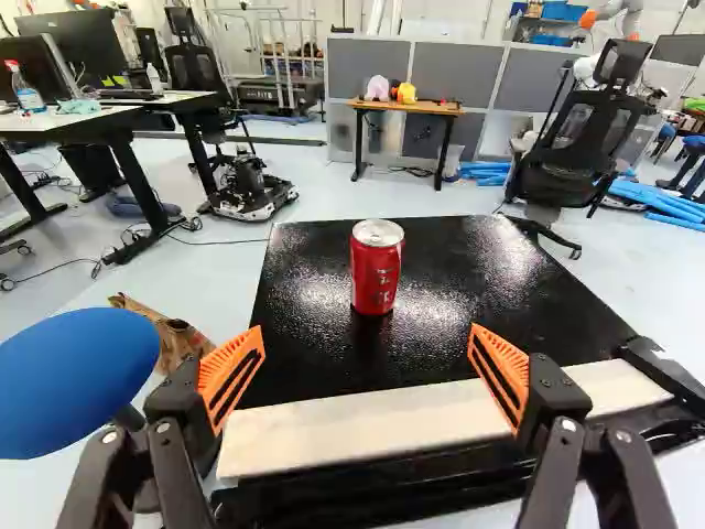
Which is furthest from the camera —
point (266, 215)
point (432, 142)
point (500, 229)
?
point (432, 142)

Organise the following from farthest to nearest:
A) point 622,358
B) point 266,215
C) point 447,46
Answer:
point 447,46
point 266,215
point 622,358

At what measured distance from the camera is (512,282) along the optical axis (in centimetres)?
38.4

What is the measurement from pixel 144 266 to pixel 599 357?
2057 mm

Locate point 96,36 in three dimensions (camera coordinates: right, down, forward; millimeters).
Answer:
(-1439, -1287, 1324)

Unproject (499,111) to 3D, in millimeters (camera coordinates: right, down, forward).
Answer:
(1374, -1654, 2636)

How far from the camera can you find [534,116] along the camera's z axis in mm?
2365

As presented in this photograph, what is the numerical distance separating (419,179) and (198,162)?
209.1 cm

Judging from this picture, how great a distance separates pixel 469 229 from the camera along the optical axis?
503mm

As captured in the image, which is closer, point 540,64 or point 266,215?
point 266,215

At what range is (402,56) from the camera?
2.430 meters

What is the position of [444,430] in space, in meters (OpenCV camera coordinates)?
(0.070, 0.133, 0.225)

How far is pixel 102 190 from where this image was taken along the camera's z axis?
7.943 ft

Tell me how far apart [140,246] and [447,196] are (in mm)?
2501

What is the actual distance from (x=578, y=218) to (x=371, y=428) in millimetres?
2890

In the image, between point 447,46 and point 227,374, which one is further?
point 447,46

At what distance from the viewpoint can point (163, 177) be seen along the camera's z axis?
8.772 feet

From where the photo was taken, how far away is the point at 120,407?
44.8cm

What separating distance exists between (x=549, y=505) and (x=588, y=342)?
1.002ft

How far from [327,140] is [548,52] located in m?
2.267

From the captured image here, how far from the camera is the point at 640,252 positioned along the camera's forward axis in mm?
1925

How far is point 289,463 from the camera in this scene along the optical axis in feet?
0.666

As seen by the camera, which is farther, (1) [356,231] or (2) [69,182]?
(2) [69,182]
